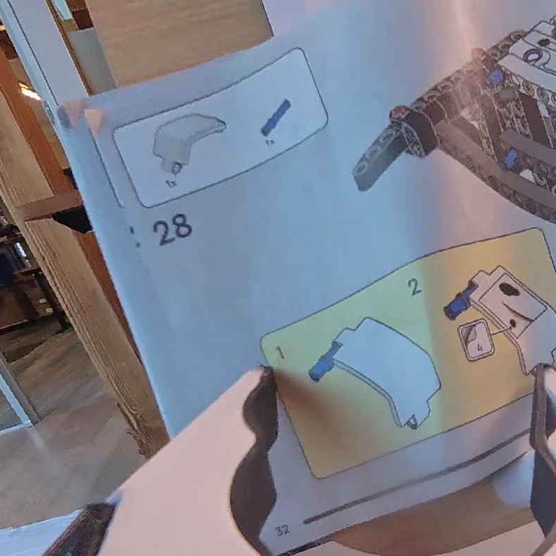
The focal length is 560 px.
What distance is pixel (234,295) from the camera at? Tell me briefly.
Estimated at 160 millimeters.

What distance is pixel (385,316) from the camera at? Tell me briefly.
Estimated at 146 millimeters.

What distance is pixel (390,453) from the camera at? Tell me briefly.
Estimated at 138 millimeters.

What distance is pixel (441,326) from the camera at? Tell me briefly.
Estimated at 142 millimeters.

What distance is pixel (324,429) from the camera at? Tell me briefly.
Estimated at 145 millimeters.

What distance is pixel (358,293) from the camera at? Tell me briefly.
Estimated at 151 millimeters.

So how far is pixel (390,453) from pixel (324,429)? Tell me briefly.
They're about 19 millimeters apart.

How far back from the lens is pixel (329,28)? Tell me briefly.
I'd estimate 169 millimeters.

